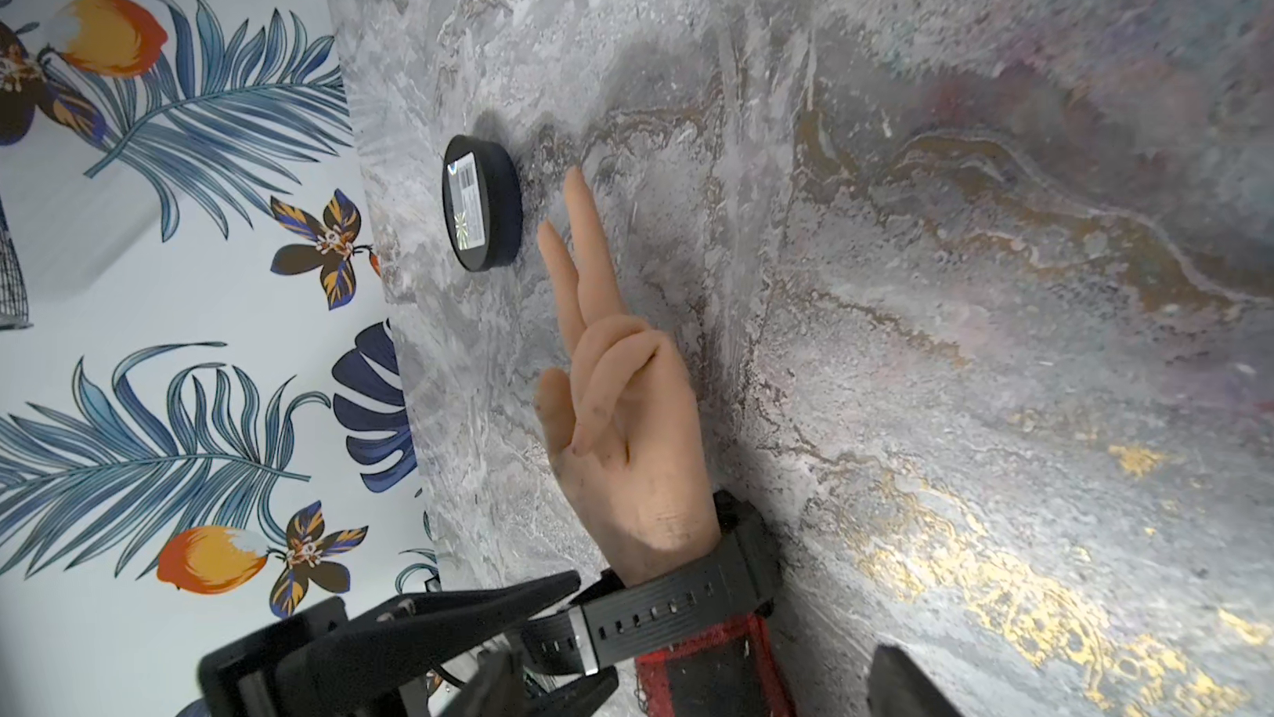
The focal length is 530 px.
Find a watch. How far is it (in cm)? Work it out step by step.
Location: (616, 621)
Endpoints: (557, 674), (768, 531)
Span in pixels = √((768 − 557)² + (674 − 531)²) = 255 px
Real span ≈ 9.2 cm
Distance from the camera = focal length × real span ÷ span in pixels = 530 × 9.2 ÷ 255 = 19.1 cm
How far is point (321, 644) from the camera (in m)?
0.17
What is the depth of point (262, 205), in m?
0.60
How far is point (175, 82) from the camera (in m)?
0.55
